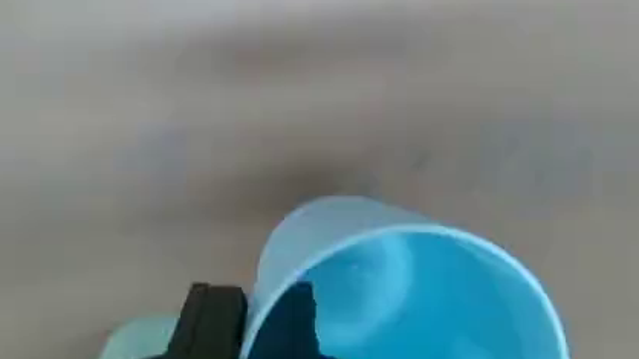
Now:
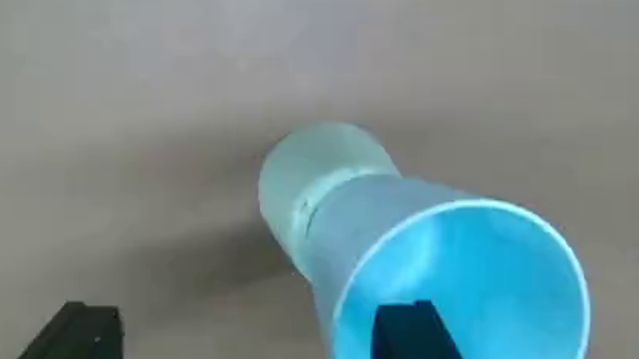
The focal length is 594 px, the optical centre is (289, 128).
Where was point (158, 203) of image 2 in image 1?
out of view
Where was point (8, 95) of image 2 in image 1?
out of view
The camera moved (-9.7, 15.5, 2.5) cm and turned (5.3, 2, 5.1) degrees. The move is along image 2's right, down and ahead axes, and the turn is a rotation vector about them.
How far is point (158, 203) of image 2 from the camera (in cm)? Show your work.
In image 1: out of view, so can't triangulate
Depth by eye ≈ 31.6 cm
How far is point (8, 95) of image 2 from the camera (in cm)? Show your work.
In image 1: out of view, so can't triangulate
Depth by eye ≈ 30.3 cm
